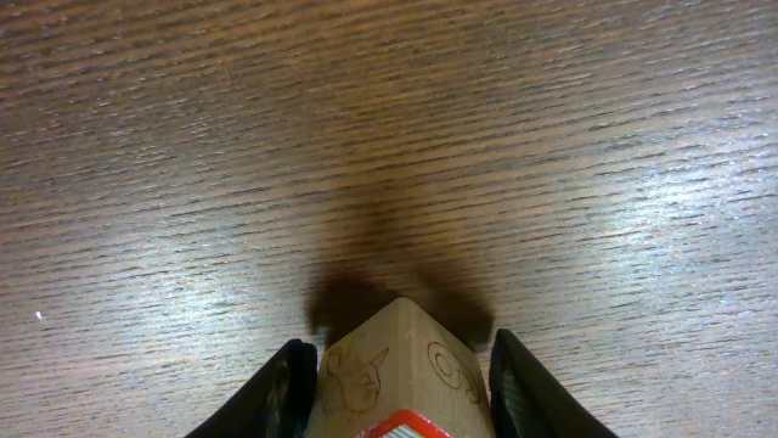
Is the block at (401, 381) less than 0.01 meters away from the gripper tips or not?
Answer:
nope
